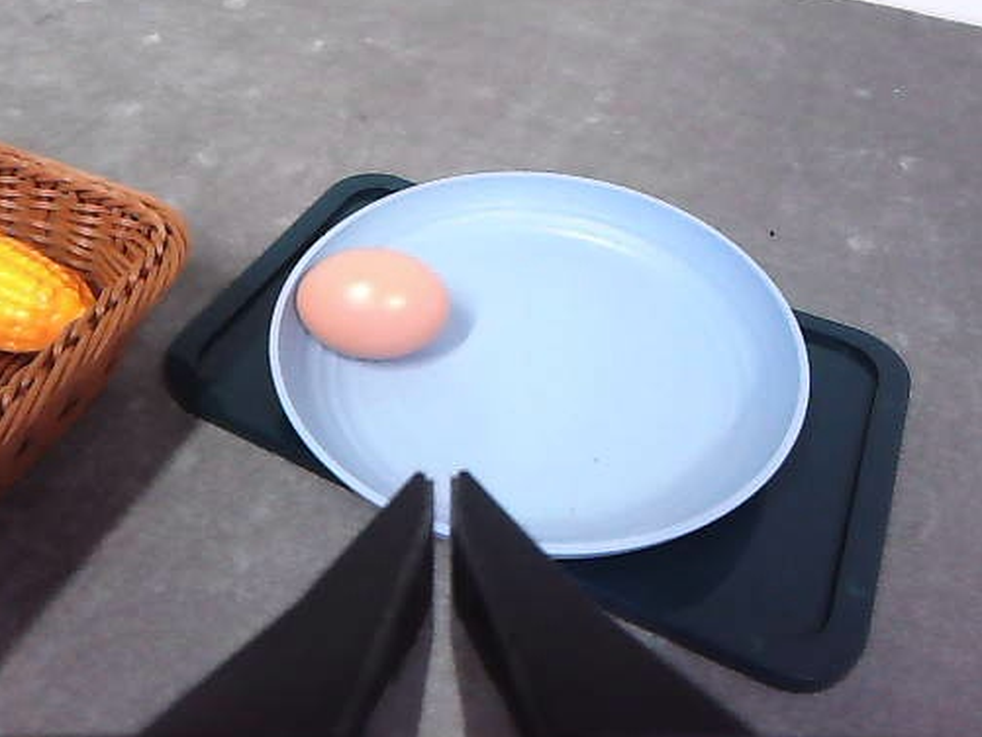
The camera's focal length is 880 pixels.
Planning a pinch grasp: is the pinkish-tan egg seen at (371, 302) narrower than the 2 centimeters finger gap? (Y/N)
N
For this image, determine the depth of the brown wicker basket seen at (91, 347). Measure in cm.
approximately 28.5 centimeters
Which has more distance from the camera: the flat black tray seen at (814, 585) or the blue plate seen at (618, 367)?
the blue plate
